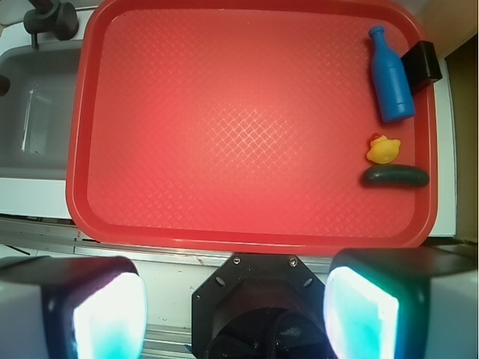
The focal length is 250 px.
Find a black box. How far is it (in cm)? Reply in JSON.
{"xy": [421, 64], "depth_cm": 23.7}
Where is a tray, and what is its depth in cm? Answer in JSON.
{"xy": [83, 113], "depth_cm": 28.0}
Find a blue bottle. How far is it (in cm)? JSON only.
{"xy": [391, 75], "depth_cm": 25.4}
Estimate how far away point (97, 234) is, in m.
0.27
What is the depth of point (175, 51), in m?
0.29
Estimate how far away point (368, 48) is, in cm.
28.6
